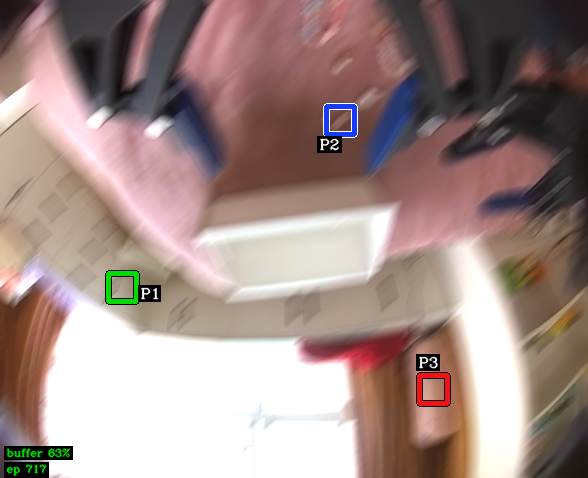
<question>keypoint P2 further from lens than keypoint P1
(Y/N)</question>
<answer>N</answer>
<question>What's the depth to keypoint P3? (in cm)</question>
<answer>72.2</answer>
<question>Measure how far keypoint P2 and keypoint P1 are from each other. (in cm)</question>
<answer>142.0</answer>
